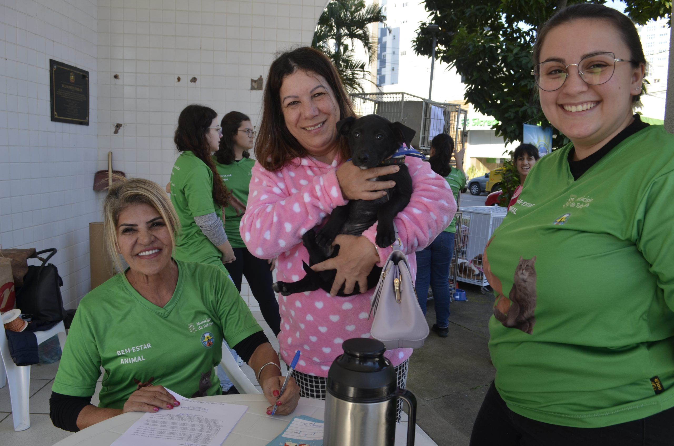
> Identify the one closer to the camera: the wire crate near (416, 116) or the thermos black lid near (362, 373).
the thermos black lid
> distance camera the spot at pixel (215, 30)
around 4.33 metres
> Which of these is closer to the viewer: the black shoulder bag near (42, 292) or the pink handbag near (397, 306)?
the pink handbag
> Which one is closer to the lens, the spot at pixel (204, 203) or the spot at pixel (115, 360), in this image?
the spot at pixel (115, 360)
> Measure how far the wire crate near (416, 116) and the pink handbag near (397, 306) are from each other.
around 3.63 metres
> Estimate the distance between the camera and the spot at pixel (309, 338).
around 1.50 metres
